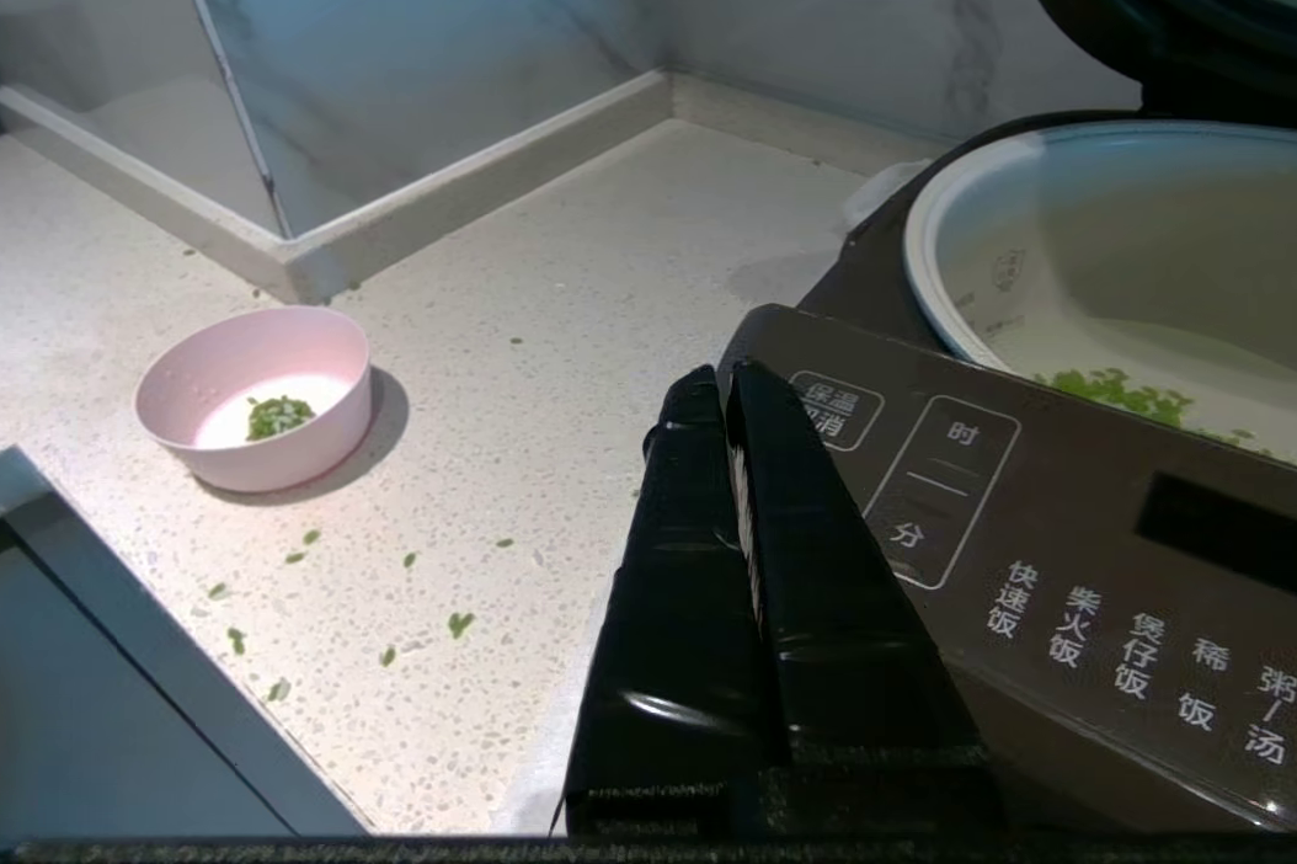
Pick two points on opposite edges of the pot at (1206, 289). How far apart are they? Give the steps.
Physical size ≈ 11.8 cm
Endpoints: (1173, 393), (1259, 128)
Apparent size = sqrt((1259 - 1173)^2 + (393 - 128)^2) = 279 px
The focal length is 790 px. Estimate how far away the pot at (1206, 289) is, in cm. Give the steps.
Depth = focal length * physical size / apparent size = 790 * 11.8 / 279 = 33.4 cm
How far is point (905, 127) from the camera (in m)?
0.65
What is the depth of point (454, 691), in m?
0.34
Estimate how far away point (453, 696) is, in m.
0.34
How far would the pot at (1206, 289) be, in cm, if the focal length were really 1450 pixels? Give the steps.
Depth = focal length * physical size / apparent size = 1450 * 11.8 / 279 = 61.3 cm
